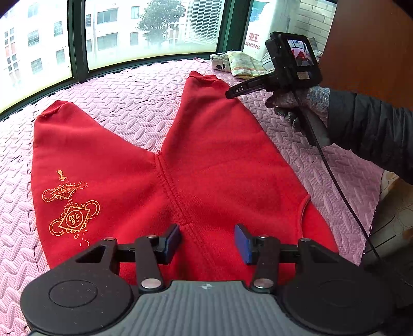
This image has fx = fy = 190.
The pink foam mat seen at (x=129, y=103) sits 37.9 cm from the camera.
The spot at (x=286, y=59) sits 21.3 cm from the camera.
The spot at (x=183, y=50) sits 68.2 cm from the camera.
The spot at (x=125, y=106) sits 36.9 cm from the camera.
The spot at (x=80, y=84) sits 45.2 cm from the camera.
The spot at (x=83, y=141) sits 23.9 cm from the camera.
